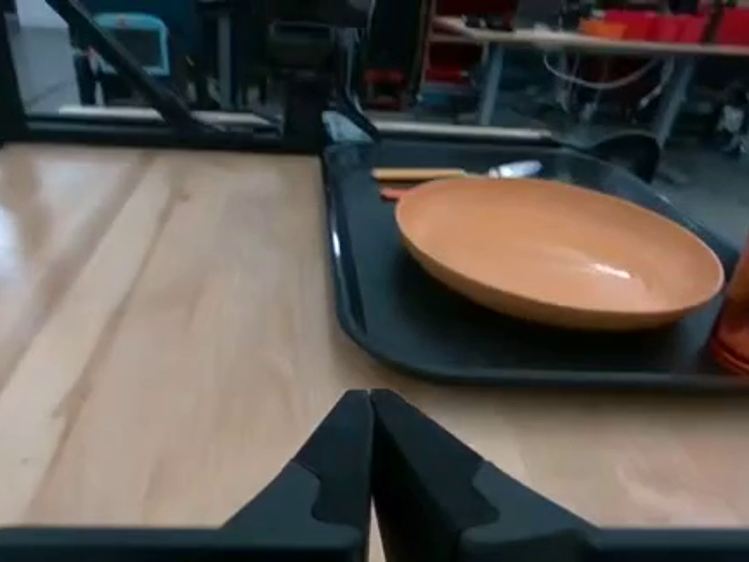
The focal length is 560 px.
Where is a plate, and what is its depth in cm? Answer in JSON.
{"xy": [548, 250], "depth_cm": 48.0}
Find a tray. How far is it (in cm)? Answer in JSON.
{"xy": [430, 332], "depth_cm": 37.2}
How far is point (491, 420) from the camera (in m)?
0.304
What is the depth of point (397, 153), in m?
0.657
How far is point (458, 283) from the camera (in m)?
0.374
